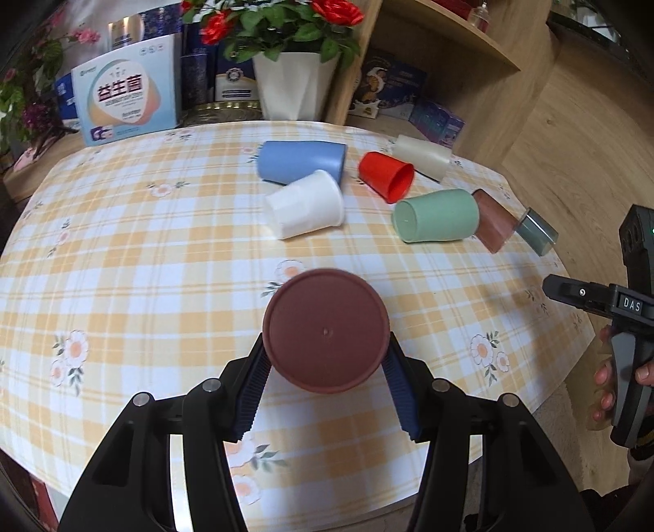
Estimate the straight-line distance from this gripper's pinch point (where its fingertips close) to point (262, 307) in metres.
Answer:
0.099

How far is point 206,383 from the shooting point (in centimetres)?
7.4

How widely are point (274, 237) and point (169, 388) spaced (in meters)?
0.180

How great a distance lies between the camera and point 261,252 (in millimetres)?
246

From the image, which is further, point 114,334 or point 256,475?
point 114,334

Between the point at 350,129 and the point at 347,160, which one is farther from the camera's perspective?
the point at 350,129

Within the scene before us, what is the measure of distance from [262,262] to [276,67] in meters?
0.357

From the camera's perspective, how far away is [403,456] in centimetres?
15.8

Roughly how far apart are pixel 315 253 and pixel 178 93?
515mm

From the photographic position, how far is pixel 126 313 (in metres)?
0.175

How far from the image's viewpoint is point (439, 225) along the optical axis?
0.274 metres

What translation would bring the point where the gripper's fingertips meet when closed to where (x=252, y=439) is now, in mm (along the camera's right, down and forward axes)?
(-53, 87, 18)

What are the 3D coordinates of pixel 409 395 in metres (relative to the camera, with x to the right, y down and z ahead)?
(0.029, 0.042, 0.075)

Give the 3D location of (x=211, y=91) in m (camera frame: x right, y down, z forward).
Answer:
(-0.309, -0.492, 0.502)

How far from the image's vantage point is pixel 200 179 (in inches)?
11.56

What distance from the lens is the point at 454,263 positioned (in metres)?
0.303

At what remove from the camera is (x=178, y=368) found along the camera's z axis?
16.4 cm

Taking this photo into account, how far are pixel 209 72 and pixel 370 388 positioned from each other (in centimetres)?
73.4

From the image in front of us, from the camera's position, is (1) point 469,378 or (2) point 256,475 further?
(1) point 469,378

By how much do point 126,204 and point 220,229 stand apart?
0.508 ft

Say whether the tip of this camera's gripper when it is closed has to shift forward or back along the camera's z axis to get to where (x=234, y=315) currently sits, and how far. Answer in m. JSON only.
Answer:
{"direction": "forward", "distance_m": 0.072}

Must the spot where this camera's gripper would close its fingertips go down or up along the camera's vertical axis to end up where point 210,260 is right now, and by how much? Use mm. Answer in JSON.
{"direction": "up", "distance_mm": 46}

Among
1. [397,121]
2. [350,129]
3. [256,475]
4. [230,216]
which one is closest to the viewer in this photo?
[256,475]

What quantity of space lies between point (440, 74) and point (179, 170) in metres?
0.846

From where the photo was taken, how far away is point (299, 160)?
0.884 feet

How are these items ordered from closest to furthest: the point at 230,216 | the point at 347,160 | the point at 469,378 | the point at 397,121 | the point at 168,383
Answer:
the point at 168,383, the point at 469,378, the point at 230,216, the point at 347,160, the point at 397,121

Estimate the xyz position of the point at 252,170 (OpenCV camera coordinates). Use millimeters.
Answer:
(-102, -141, 322)
